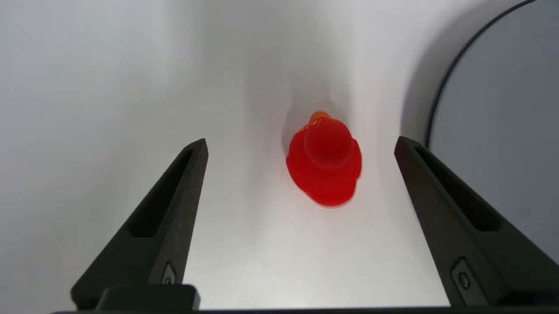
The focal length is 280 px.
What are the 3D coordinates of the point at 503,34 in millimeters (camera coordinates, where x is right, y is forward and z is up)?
(146, 185, 84)

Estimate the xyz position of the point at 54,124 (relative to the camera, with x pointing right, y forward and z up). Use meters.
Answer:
(-0.144, 0.175, 0.023)

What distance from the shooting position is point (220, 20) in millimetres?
188

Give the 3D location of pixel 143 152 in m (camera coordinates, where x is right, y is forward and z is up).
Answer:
(-0.090, 0.180, 0.005)

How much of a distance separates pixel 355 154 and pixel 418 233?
0.077 metres

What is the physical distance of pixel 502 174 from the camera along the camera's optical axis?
0.642 feet

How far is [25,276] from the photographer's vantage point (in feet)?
0.557

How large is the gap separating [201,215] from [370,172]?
0.117 metres

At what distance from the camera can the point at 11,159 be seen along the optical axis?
0.564ft

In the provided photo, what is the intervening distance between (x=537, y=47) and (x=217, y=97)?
0.725ft

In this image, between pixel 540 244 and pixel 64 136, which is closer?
pixel 64 136

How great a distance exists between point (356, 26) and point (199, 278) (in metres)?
0.201

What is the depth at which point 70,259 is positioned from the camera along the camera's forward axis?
0.566 ft

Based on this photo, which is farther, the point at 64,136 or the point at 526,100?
the point at 526,100

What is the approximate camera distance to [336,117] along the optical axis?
193mm

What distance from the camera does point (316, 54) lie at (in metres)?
0.194

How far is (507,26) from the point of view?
184 mm

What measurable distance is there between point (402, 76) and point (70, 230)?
242mm

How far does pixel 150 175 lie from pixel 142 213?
108mm

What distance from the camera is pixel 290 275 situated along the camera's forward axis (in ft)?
0.608

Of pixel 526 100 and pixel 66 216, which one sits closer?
pixel 66 216
